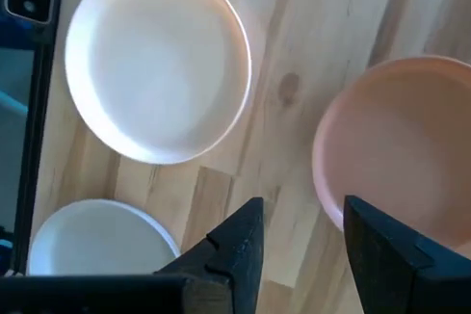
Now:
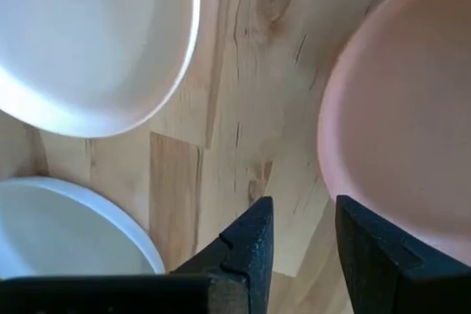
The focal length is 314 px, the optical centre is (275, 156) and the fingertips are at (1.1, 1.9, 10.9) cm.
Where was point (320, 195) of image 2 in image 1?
[312, 212]
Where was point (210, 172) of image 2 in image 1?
[237, 196]
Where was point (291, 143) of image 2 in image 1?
[294, 174]
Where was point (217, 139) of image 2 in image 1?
[245, 171]
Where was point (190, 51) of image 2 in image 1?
[242, 107]
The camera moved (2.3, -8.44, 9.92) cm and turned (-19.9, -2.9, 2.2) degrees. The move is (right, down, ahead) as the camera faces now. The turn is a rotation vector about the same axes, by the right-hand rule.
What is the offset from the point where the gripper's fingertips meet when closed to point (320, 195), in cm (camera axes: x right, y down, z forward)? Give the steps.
Match in image 1: (312, 212)
Lens distortion: small
Without the rotation = (312, 212) rotated by (19.9, 2.9, -2.2) degrees = (328, 100)
Parallax in y = 100 − 195 = -95 px
Pixels from centre = 100 − 156 = -56 px
Depth = (focal length × move down − pixels from centre × move ahead) ÷ parallax = (314 × (-8.44) − (-56) × 9.92) ÷ (-95) = (-2650.16 − (-555.52)) ÷ (-95) = -2094.64 ÷ (-95) = 22.0 cm
Right of the camera = (x − centre x) × depth ÷ focal length = (320 − 275) × 22.0 ÷ 314 = 3.2 cm
Down from the camera = (y − centre y) × depth ÷ focal length = (195 − 156) × 22.0 ÷ 314 = 2.7 cm
From the fingertips = (right, down, depth) − fingertips = (3.2, 2.7, 22.0) − (1.1, 1.9, 10.9) = (2.1, 0.8, 11.1) cm
If I closed now, would that point be between the fingertips? no
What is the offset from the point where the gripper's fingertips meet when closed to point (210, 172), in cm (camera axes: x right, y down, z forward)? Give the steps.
Match in image 1: (237, 196)
Lens distortion: small
Without the rotation = (237, 196) rotated by (19.9, 2.9, -2.2) degrees = (252, 87)
Parallax in y = 87 − 172 = -85 px
Pixels from centre = 87 − 156 = -69 px
Depth = (focal length × move down − pixels from centre × move ahead) ÷ parallax = (314 × (-8.44) − (-69) × 9.92) ÷ (-85) = (-2650.16 − (-684.48)) ÷ (-85) = -1965.68 ÷ (-85) = 23.1 cm
Right of the camera = (x − centre x) × depth ÷ focal length = (210 − 275) × 23.1 ÷ 314 = -4.8 cm
Down from the camera = (y − centre y) × depth ÷ focal length = (172 − 156) × 23.1 ÷ 314 = 1.2 cm
From the fingertips = (right, down, depth) − fingertips = (-4.8, 1.2, 23.1) − (1.1, 1.9, 10.9) = (-5.9, -0.7, 12.2) cm
If I closed now, would that point be between the fingertips? no
